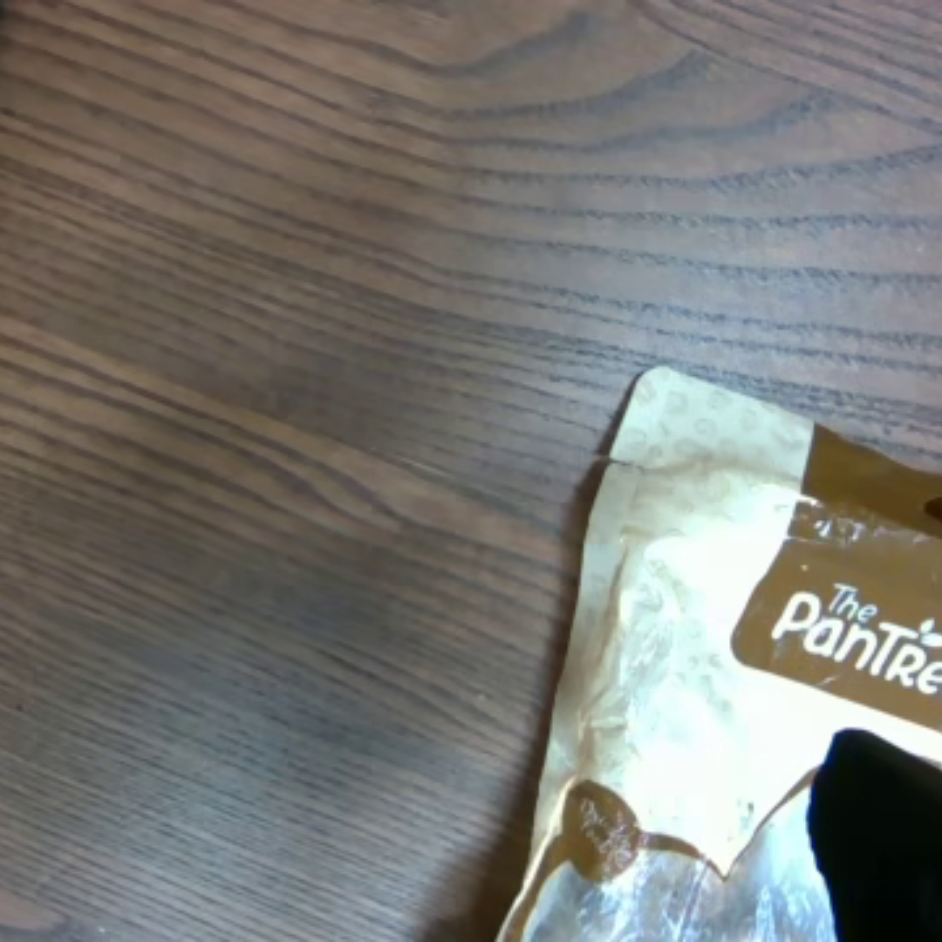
Q1. To get my fingers lined up with the packet @ <828, 590>, which way and how far do I move sideways? Answer in centimeters. Roughly is fine.
A1. right 11 cm

Q2. I need the approach-axis distance from the fingertips to the packet @ <828, 590>. Answer in centimeters. Roughly is fine.
A2. around 10 cm

